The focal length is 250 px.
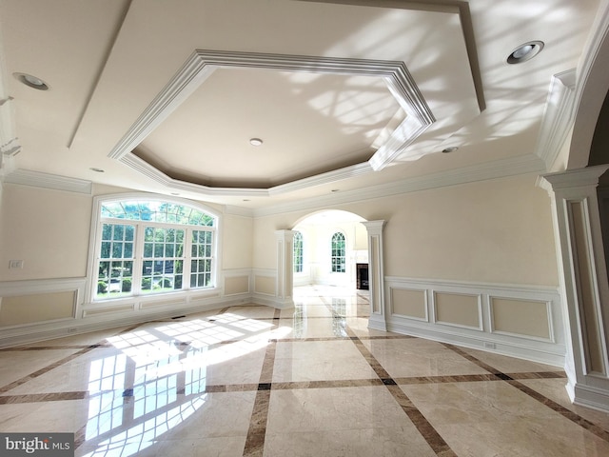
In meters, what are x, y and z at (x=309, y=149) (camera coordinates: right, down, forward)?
(0.07, -1.07, 3.35)

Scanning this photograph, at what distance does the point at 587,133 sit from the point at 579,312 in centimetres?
155

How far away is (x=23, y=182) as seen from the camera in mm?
3680

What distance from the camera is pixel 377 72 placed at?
5.36ft

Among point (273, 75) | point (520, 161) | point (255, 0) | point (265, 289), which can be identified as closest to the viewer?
point (255, 0)

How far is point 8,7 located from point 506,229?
475cm

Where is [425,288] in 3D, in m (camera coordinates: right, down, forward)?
(1.89, 0.94, 3.82)

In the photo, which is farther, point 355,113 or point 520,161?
point 520,161

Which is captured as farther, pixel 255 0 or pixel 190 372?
pixel 190 372

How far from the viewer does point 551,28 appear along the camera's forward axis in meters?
1.34

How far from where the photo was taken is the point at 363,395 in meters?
2.31

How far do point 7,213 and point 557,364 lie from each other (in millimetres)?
7488

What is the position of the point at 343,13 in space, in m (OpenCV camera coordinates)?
(0.19, -1.07, 1.22)

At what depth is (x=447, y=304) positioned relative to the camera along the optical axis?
3629 mm

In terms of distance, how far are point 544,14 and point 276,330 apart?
439cm

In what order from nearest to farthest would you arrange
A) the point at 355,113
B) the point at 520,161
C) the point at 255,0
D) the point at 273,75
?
the point at 255,0, the point at 273,75, the point at 355,113, the point at 520,161

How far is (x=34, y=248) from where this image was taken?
3.73 metres

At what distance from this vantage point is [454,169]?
3.58 meters

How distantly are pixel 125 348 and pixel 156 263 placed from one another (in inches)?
80.1

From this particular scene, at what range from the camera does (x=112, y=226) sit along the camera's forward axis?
4.57 meters

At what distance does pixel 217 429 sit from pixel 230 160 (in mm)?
3225

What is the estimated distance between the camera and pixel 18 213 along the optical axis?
11.9ft

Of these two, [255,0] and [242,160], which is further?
[242,160]
